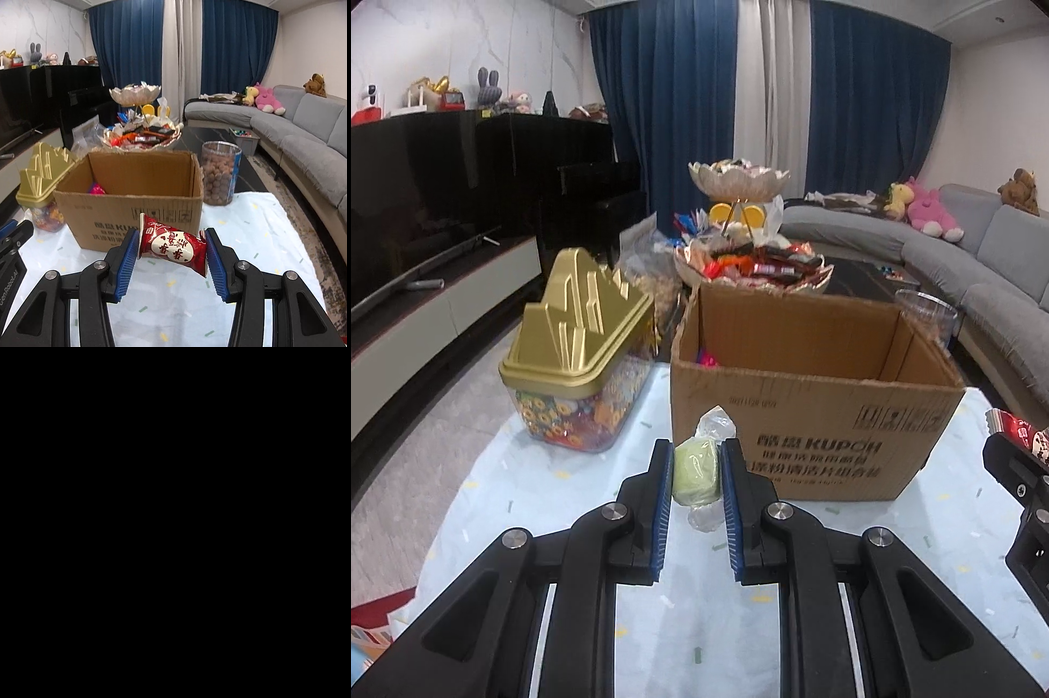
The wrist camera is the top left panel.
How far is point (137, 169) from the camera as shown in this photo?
35.9cm

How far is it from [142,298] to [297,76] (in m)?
2.865

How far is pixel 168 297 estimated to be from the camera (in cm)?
22.4

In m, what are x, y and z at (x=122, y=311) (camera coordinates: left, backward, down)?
(0.081, -0.196, 0.215)

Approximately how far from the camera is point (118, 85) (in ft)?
7.637

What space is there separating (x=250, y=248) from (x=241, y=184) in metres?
0.247

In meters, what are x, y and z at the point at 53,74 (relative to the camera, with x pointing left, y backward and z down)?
(1.262, -1.276, -1.085)

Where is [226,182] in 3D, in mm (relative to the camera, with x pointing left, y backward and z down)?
(-125, -395, 20)

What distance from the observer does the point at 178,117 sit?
99.73 inches

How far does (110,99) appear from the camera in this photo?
2311 mm

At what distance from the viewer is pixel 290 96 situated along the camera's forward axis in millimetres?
1737

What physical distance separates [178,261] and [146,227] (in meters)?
0.032

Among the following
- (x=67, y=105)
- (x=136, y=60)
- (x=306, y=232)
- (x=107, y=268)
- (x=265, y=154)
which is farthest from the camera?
(x=136, y=60)

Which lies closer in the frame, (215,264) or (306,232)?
(215,264)

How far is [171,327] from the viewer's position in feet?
0.580

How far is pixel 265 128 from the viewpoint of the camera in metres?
1.368

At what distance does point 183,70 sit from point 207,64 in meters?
0.403

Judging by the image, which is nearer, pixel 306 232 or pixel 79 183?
pixel 79 183

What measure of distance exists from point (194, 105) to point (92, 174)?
1765 millimetres

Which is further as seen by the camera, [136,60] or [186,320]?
[136,60]

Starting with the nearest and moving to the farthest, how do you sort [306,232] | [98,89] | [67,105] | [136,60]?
1. [306,232]
2. [67,105]
3. [98,89]
4. [136,60]

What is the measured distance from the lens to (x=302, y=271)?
22.9cm

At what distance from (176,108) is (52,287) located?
2.646m
